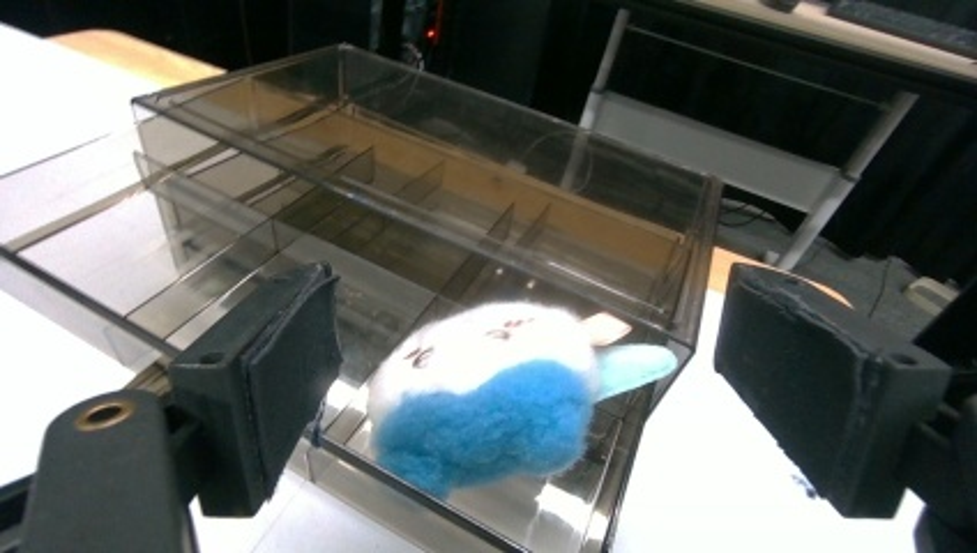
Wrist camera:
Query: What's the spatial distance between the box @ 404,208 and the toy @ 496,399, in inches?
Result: About 3.4 in
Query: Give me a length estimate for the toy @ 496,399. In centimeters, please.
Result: About 8.6 cm
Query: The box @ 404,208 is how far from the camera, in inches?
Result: About 6.9 in
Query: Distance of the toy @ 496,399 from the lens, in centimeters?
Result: About 11.6 cm
